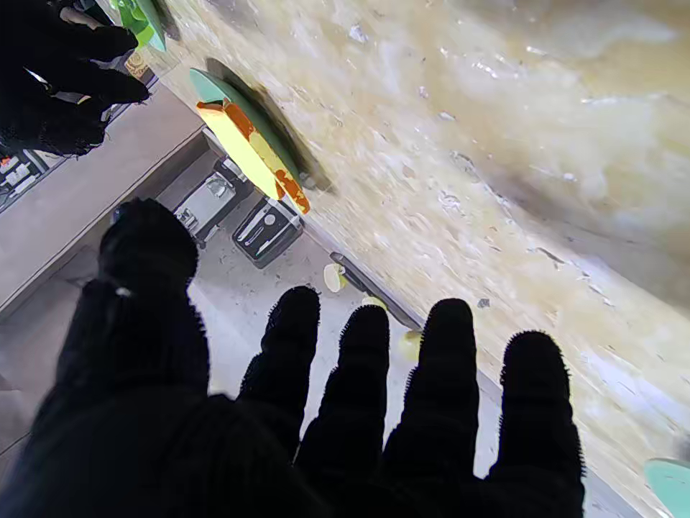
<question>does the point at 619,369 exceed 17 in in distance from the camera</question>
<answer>Nope.</answer>
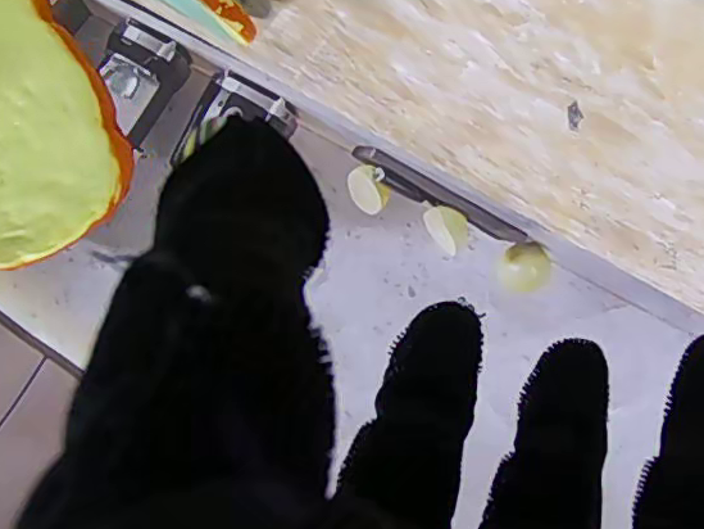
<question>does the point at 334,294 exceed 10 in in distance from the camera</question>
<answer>Yep.</answer>
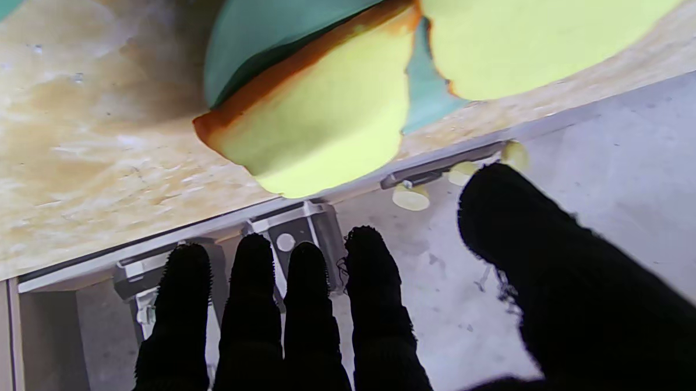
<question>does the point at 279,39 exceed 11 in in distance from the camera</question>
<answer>Nope.</answer>
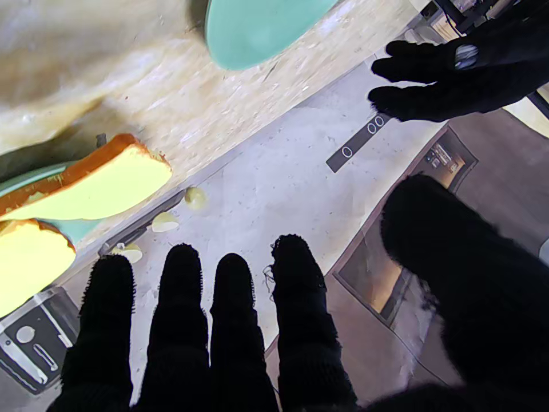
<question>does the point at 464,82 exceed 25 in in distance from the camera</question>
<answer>Nope.</answer>
